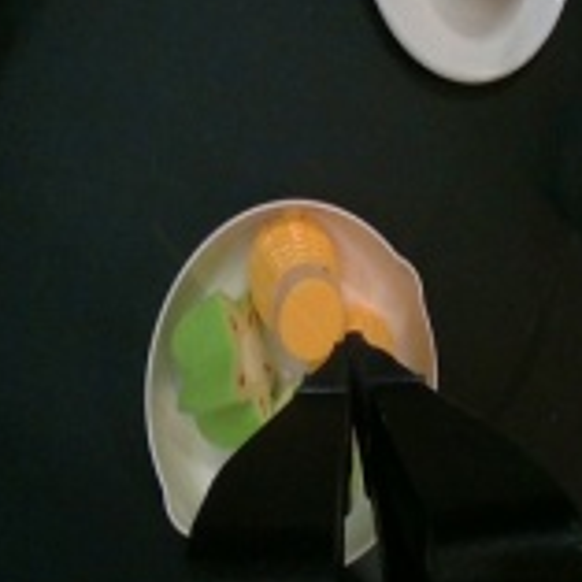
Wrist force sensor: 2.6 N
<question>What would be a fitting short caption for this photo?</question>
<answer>Gripper over a bowl of toy food</answer>
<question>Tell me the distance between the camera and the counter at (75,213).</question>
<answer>246 millimetres.</answer>
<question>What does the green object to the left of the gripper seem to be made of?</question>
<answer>Plastic</answer>
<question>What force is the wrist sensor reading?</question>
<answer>2.6 N</answer>
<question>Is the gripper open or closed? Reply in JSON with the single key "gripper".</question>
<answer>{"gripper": "closed"}</answer>
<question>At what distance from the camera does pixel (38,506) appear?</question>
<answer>Around 254 millimetres.</answer>
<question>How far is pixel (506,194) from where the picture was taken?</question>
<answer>It's roughly 260 millimetres from the lens.</answer>
